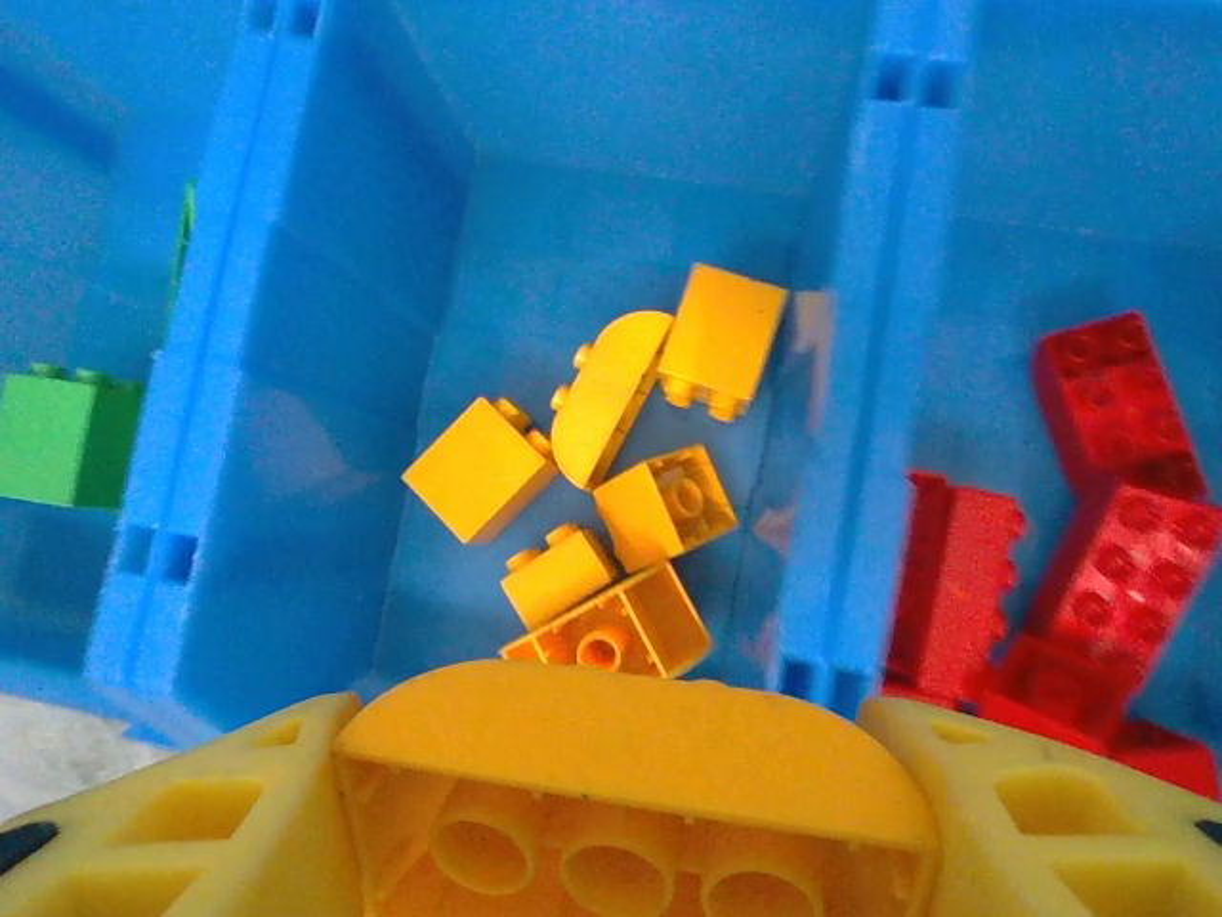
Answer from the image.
Relative to the orange-yellow lego near x=663, y=507, where is the orange lego near x=715, y=354 along the camera's left/right, up/down and forward/back axes? Report lengths in centimeters. Positive means right and up and forward.
Answer: 1.7, 4.9, 0.3
If the orange-yellow lego near x=663, y=507 were slid to the blue plastic bin near x=107, y=85, which way would it move in the image, down or up?
Answer: up
which direction does the blue plastic bin near x=107, y=85 need to be dragged to reach the orange-yellow lego near x=663, y=507, right or left?
Answer: right
At a 1 cm opening, is the orange lego near x=715, y=354 too wide for the gripper fingers? True or false?
Answer: true
Do you think the orange-yellow lego near x=663, y=507 is too wide for the gripper fingers if they open to 8.8 cm? True or false?
Answer: false
